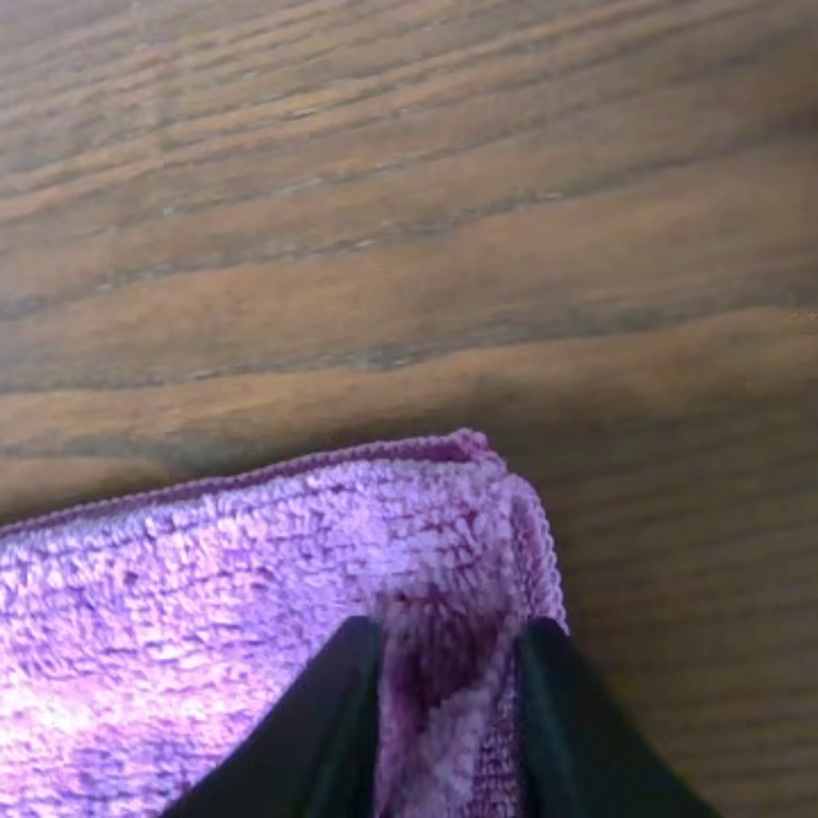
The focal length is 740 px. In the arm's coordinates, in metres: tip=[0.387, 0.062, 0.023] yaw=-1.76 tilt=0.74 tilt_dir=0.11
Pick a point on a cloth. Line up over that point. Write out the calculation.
Cloth: pixel (28, 669)
Spot straight below the gripper: (464, 670)
Gap right in the picture ≈ -0.079 m
Gap up in the picture ≈ -0.003 m
Picture right, in the arm's axes = (cos(yaw), sin(yaw)) = (cos(-1.76), sin(-1.76)) = (-0.188, -0.982)
Picture up, in the arm's axes = (-sin(yaw), cos(yaw)) = (0.982, -0.188)
Move = gap right * picture right + gap up * picture up = -0.079 * (-0.188, -0.982) + (-0.003) * (0.982, -0.188) = (0.012, 0.078) m
New position = tip + move = (0.387, 0.062) + (0.012, 0.078) = (0.399, 0.140) m
Distance to move = sqrt(0.012^2 + 0.078^2) = 0.079 m
Already lined up (within 0.02 m)? 0.079 >= 0.02, so no
